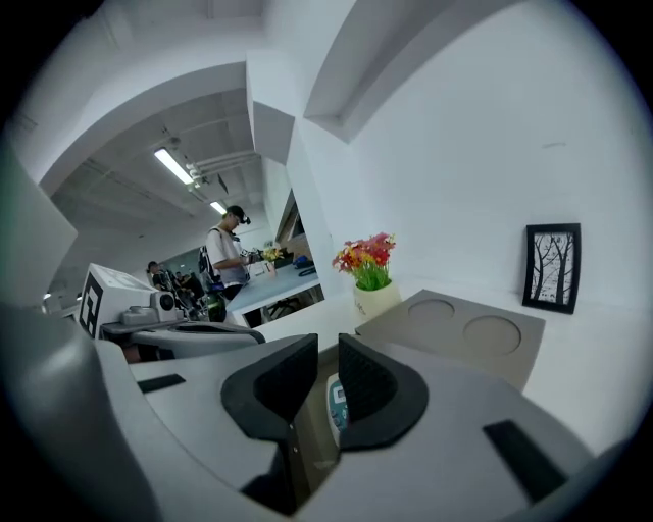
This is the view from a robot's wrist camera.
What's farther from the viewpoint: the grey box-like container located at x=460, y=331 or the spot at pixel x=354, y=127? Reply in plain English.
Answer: Depth comparison of the grey box-like container located at x=460, y=331 and the spot at pixel x=354, y=127: the farther is the spot at pixel x=354, y=127.
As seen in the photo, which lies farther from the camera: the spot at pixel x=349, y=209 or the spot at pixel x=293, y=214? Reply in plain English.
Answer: Measured from the camera, the farther of the spot at pixel x=349, y=209 and the spot at pixel x=293, y=214 is the spot at pixel x=293, y=214.
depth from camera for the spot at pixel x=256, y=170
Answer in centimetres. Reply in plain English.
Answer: The spot at pixel x=256, y=170 lies at roughly 319.7 centimeters from the camera.
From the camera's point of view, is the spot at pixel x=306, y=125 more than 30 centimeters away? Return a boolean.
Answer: true
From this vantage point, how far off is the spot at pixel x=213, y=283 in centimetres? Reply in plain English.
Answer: Along the camera's viewing axis, the spot at pixel x=213, y=283 is 127.8 centimeters out.
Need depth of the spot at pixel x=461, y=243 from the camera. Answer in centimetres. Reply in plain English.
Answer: From the viewpoint of this photo, the spot at pixel x=461, y=243 is 31.2 centimeters away.
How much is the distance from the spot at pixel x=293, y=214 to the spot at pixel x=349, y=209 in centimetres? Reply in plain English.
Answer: Going straight from the spot at pixel x=293, y=214 to the spot at pixel x=349, y=209 covers 176.2 centimeters.
